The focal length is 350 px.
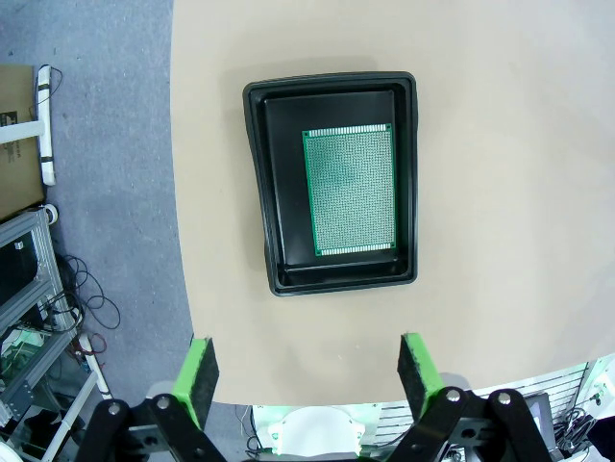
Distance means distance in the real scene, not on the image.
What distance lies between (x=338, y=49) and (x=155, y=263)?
1216mm

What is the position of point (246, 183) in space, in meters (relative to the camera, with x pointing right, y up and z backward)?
(-0.056, 0.048, -0.311)

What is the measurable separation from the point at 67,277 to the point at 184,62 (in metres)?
1.452

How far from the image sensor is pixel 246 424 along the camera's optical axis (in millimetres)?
1659

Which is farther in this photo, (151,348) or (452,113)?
(151,348)

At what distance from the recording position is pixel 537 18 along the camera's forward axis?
251 millimetres

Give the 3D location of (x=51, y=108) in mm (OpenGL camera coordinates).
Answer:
(-1002, 499, -1028)

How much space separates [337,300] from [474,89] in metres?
0.253

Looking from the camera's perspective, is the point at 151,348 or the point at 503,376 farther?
the point at 151,348

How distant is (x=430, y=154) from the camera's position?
1.000 feet

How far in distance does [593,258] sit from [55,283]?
5.344ft

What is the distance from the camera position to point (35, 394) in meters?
1.258

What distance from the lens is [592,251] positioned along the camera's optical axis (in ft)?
1.138

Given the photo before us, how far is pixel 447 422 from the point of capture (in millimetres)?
85

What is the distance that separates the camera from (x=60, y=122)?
3.466 ft

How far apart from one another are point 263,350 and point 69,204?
4.084ft

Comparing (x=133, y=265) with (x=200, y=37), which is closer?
(x=200, y=37)

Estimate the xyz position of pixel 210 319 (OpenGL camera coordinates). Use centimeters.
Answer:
(-10.5, -9.1, -36.3)

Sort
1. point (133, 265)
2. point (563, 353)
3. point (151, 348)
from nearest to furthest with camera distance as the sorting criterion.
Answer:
point (563, 353)
point (133, 265)
point (151, 348)

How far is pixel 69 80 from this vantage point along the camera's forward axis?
100.0cm

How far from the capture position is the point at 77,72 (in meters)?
0.993

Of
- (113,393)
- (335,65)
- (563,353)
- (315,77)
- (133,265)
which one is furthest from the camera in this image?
(113,393)

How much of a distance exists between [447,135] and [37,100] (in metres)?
1.422
